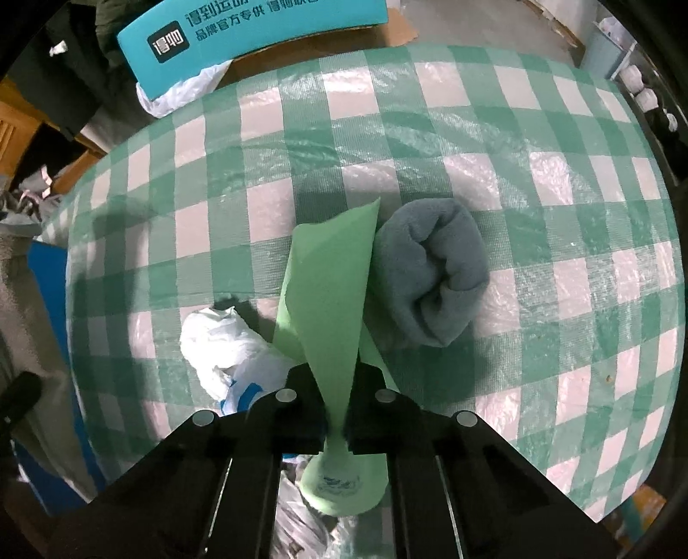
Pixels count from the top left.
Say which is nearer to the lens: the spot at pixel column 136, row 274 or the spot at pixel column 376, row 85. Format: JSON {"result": "spot at pixel column 376, row 85"}
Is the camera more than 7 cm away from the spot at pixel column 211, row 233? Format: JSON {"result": true}
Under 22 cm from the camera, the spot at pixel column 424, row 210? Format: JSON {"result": true}
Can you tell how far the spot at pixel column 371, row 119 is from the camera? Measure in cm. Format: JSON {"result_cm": 13.6}
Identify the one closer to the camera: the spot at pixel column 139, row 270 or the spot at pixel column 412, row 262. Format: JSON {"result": "spot at pixel column 412, row 262"}
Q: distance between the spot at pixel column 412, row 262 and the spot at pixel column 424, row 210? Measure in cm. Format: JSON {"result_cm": 1.9}
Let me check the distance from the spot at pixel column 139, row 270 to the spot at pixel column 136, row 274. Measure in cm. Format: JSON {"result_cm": 0.5}
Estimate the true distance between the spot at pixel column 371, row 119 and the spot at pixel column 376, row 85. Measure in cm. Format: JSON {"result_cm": 2.6}
